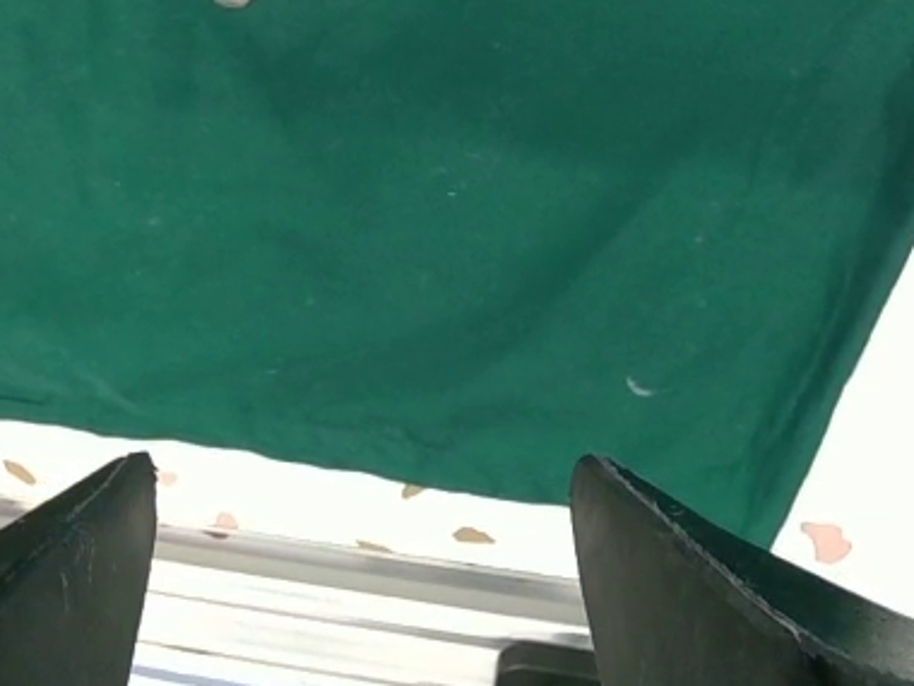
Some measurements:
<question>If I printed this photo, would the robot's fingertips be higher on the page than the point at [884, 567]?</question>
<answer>yes</answer>
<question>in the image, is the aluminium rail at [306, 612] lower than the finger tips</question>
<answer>yes</answer>
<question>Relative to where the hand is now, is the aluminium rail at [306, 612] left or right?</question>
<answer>left</answer>
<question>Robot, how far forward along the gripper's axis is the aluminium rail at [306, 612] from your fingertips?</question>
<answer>around 2.4 inches</answer>
